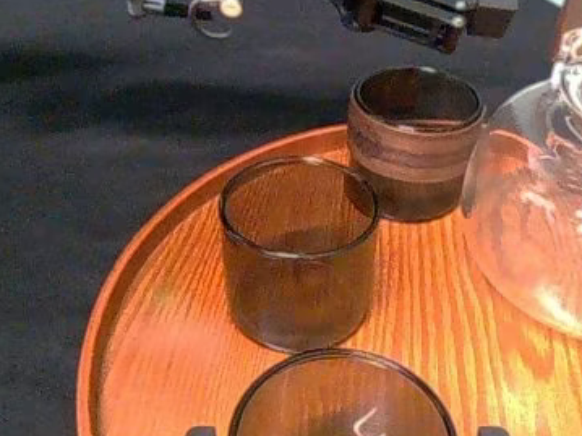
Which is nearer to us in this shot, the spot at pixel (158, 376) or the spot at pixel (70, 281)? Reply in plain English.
Should be the spot at pixel (158, 376).
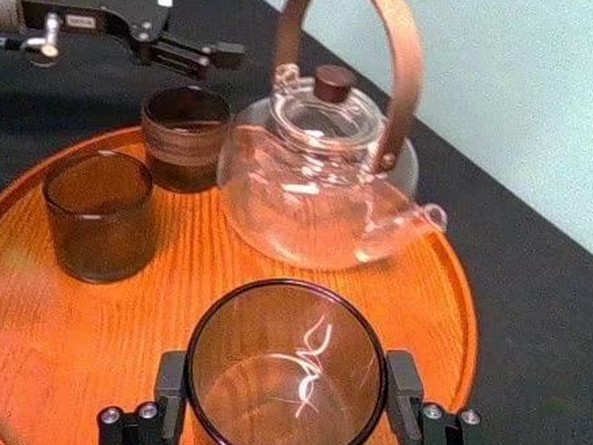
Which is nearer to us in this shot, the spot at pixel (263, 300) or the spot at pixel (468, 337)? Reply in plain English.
Should be the spot at pixel (263, 300).
